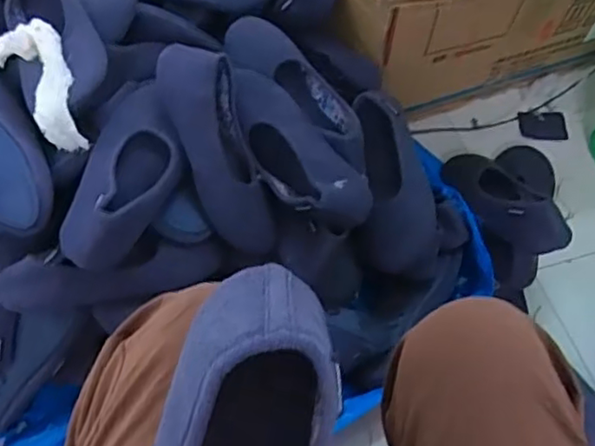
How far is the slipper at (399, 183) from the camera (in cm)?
83.4
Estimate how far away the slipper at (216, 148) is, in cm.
73.9
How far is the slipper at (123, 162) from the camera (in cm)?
69.5
